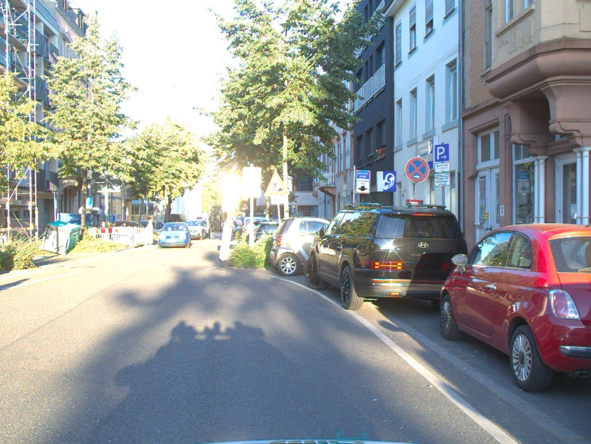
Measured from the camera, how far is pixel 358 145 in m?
34.4

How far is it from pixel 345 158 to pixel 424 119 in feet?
57.8

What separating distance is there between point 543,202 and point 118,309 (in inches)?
360

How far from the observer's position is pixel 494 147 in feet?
55.5

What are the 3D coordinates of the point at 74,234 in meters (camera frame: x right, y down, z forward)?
(-10.31, 0.57, 27.61)

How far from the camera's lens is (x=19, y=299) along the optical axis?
448 inches

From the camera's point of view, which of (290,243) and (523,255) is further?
(290,243)

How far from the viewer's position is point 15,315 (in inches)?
372

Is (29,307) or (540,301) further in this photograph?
(29,307)

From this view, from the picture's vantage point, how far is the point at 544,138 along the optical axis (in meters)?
13.1

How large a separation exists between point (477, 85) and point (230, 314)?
11417 mm

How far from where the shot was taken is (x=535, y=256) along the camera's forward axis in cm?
585

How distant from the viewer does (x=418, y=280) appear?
9.31m

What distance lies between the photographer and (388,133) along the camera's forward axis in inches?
1062

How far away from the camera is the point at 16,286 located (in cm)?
1364

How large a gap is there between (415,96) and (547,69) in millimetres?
13373

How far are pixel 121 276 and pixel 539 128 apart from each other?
10.7 meters

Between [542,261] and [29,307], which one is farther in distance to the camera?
[29,307]

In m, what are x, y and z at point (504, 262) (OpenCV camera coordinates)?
(2.23, 0.41, 6.40)

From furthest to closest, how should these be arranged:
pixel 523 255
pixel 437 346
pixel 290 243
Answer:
pixel 290 243 → pixel 437 346 → pixel 523 255

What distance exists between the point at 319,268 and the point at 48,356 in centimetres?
693

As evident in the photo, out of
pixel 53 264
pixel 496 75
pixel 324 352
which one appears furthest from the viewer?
pixel 53 264

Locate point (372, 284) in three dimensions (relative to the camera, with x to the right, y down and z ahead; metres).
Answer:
(1.19, 0.93, 9.35)
